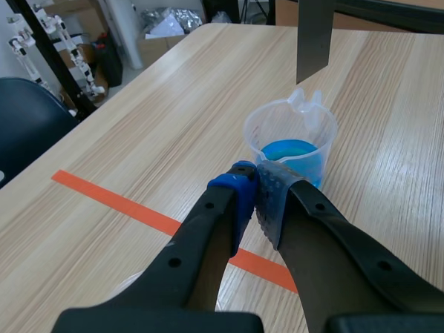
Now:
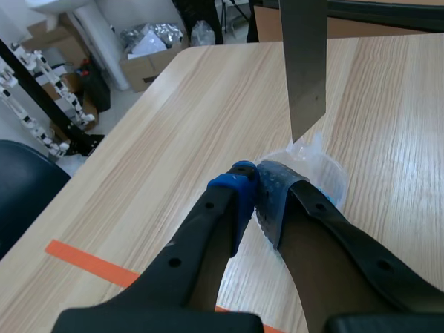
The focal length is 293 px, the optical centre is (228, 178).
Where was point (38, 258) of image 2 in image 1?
[44, 183]
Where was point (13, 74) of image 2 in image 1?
[32, 34]
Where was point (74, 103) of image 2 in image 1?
[87, 73]
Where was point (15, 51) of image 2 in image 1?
[36, 12]
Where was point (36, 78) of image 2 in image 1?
[54, 44]
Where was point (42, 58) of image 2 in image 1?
[62, 24]
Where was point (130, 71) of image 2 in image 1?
[145, 51]
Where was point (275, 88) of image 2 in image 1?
[285, 65]
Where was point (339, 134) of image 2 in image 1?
[337, 108]
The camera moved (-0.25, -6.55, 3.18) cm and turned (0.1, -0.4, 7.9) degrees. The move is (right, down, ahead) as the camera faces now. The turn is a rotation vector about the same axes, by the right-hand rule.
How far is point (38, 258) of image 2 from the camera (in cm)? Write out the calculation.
In image 1: (44, 183)
Lens distortion: small
Corrected for the turn = (44, 183) rotated by (-0.1, 0.4, -7.9) degrees = (49, 208)
Parallax in y = 208 - 258 = -50 px
Pixels from centre = 208 - 178 = 30 px
Depth = (focal length * move down - pixels from centre * move ahead) / parallax = (293 * (-6.55) - 30 * 3.18) / (-50) = (-1919.15 - 95.4) / (-50) = -2014.55 / (-50) = 40.3 cm
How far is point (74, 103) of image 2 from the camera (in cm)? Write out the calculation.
In image 1: (87, 73)
Lens distortion: small
Corrected for the turn = (87, 73) rotated by (-0.1, 0.4, -7.9) degrees = (77, 94)
Parallax in y = 94 - 103 = -9 px, too small to triangulate
Estimated depth ~ 185.4 cm
